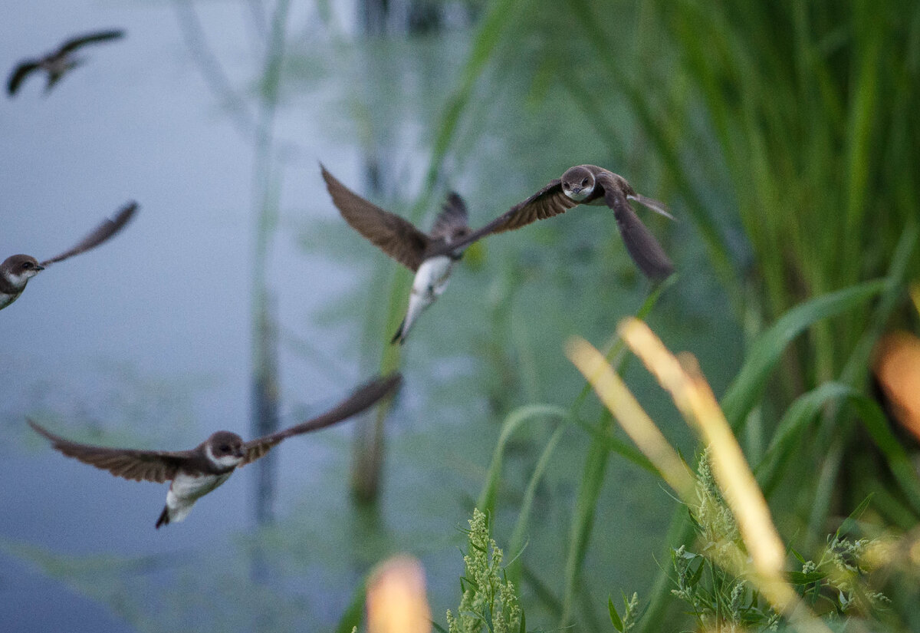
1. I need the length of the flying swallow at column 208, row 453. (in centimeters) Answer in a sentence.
The true length of the flying swallow at column 208, row 453, not its pixel size, is 24.5 cm.
